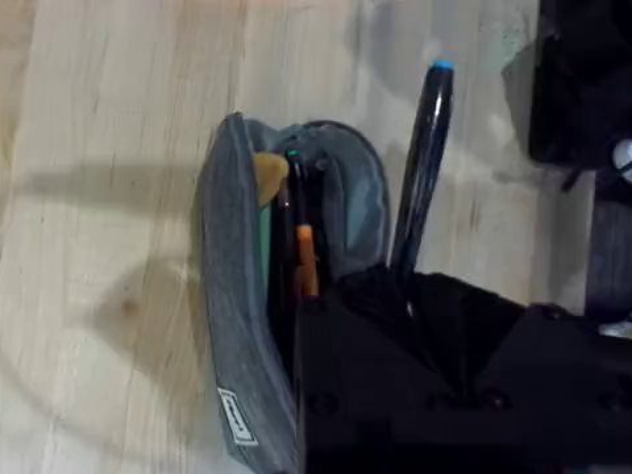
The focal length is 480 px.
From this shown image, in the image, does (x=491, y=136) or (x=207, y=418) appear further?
(x=491, y=136)

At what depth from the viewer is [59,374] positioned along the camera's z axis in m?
0.299

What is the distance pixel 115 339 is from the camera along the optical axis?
30.9 centimetres

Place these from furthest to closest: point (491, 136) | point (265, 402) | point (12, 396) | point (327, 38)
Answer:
point (491, 136), point (327, 38), point (12, 396), point (265, 402)

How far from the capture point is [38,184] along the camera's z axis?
301 mm

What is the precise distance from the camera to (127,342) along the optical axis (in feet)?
1.022

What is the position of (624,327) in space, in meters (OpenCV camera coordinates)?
(0.854, 0.251, 1.384)

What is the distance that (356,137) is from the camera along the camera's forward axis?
286 millimetres

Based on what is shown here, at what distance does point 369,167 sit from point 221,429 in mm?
203

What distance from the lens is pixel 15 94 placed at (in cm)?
30.0

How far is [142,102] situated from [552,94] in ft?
1.060

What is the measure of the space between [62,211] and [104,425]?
0.143m

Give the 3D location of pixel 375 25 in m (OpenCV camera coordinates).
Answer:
(0.046, -0.163, 0.376)

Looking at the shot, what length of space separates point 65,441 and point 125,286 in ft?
0.346

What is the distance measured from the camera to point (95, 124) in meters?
0.313

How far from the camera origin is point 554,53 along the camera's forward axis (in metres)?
0.403

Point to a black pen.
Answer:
(421,157)

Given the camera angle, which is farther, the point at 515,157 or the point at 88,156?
the point at 515,157
